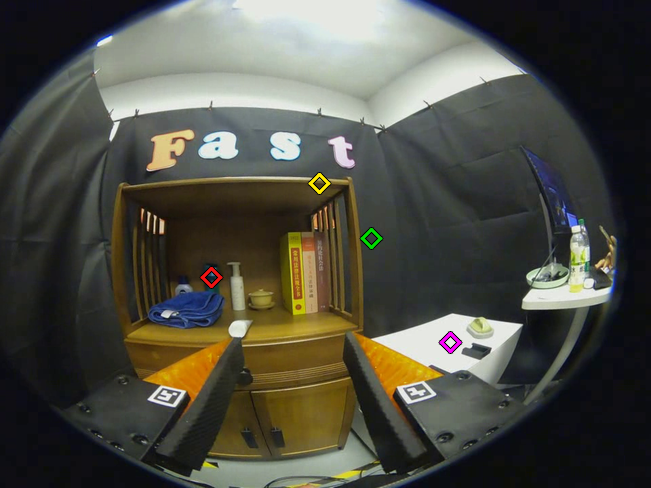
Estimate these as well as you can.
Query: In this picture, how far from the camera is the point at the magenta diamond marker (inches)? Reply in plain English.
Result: The camera is 23.2 inches from the point at the magenta diamond marker.
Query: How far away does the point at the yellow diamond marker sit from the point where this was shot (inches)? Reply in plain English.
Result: I'd say 24.1 inches.
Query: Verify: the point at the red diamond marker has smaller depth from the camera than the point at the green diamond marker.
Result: Yes
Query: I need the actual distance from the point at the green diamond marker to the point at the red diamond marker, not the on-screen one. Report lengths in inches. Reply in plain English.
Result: approx 43.9 inches
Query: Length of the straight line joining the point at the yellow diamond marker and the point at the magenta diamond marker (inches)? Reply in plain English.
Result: Roughly 28.4 inches.
